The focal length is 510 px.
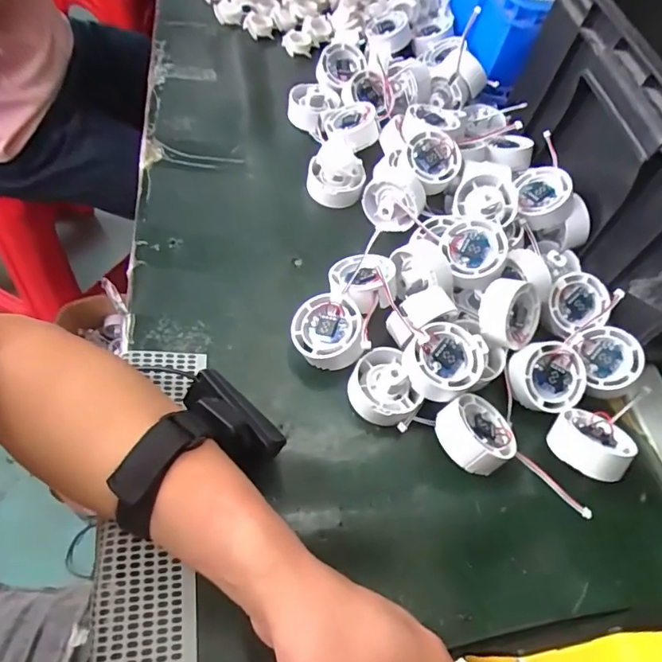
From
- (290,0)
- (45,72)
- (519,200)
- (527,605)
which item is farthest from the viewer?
(45,72)

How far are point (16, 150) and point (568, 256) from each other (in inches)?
29.20

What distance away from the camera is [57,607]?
40.9 cm

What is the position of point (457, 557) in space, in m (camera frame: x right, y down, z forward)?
(0.084, 0.150, 0.337)

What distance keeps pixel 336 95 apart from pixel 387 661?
1.710 feet

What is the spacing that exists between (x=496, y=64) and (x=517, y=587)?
521mm

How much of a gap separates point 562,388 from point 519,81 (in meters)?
0.366

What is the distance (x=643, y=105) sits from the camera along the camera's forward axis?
390 millimetres

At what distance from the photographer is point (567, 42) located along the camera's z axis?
1.575 feet

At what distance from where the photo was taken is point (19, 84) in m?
0.708

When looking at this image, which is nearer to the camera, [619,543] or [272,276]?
[619,543]

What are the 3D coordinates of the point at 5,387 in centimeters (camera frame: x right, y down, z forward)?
(-18.6, 3.2, 29.1)

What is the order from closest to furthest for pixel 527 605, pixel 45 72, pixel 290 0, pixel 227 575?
pixel 227 575, pixel 527 605, pixel 290 0, pixel 45 72

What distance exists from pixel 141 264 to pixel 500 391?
0.305 meters

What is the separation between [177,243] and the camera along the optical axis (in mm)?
433

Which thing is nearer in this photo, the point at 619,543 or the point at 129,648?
the point at 129,648

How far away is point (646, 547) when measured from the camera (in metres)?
0.356

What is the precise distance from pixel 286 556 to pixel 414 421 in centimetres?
16.4

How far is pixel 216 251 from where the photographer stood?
0.448 m

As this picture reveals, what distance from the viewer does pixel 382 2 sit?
639 mm

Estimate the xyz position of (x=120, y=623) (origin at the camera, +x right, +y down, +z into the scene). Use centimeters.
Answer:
(-11.9, 16.5, 28.6)

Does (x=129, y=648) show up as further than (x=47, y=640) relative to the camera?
No

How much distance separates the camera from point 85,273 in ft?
4.447
